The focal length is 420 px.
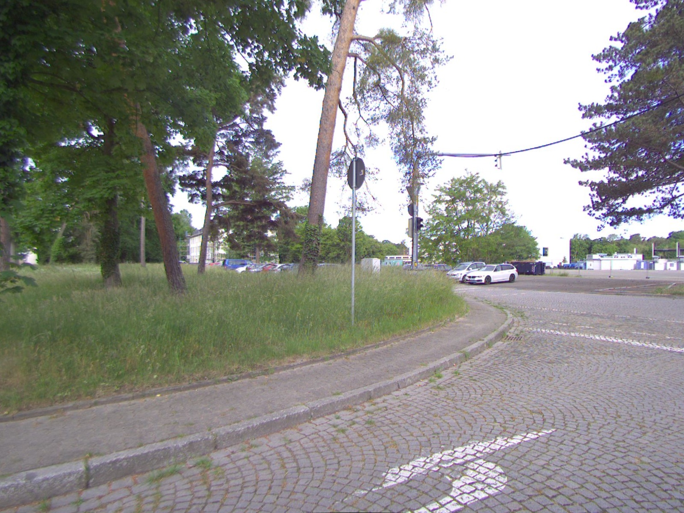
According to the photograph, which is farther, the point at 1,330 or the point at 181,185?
the point at 181,185

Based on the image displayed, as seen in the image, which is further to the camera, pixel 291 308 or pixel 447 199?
pixel 447 199

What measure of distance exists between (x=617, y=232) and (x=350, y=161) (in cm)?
2821

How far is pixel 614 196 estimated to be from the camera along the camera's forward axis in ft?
89.9

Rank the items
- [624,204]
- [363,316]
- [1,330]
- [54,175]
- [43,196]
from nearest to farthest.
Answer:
[1,330] → [363,316] → [43,196] → [54,175] → [624,204]

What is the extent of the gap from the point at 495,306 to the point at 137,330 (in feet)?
36.0

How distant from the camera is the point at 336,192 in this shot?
16.6m

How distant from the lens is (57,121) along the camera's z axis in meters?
5.97

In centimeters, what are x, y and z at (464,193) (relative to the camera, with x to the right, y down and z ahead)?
(1246, -610, 4228)

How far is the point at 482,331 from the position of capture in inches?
347

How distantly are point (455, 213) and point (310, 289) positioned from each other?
37.4 meters

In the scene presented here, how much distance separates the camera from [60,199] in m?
14.2

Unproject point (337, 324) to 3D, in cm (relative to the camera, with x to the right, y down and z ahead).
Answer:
(-6, 119, 770)

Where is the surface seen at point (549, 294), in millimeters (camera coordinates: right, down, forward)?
(9381, 1646, 18651)

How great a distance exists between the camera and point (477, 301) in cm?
1566

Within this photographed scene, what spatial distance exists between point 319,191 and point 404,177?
386 centimetres

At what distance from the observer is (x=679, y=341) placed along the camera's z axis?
25.8ft

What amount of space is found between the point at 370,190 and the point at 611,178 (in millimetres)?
19993

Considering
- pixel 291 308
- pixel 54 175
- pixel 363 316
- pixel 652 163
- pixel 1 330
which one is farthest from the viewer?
pixel 652 163

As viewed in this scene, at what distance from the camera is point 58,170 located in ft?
53.1

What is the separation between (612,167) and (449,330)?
69.9 feet

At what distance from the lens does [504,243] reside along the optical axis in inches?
1734
